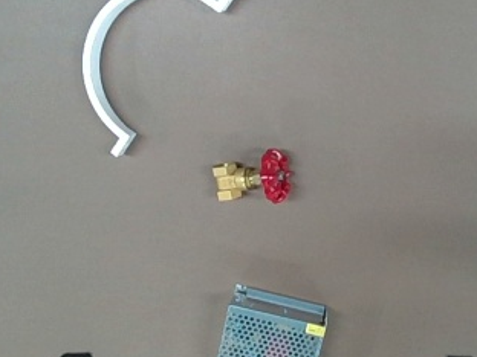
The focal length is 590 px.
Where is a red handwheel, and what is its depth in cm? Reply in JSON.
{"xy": [275, 165], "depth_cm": 55.7}
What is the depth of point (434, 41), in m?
0.562
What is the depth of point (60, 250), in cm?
61.9
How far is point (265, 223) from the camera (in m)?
0.604
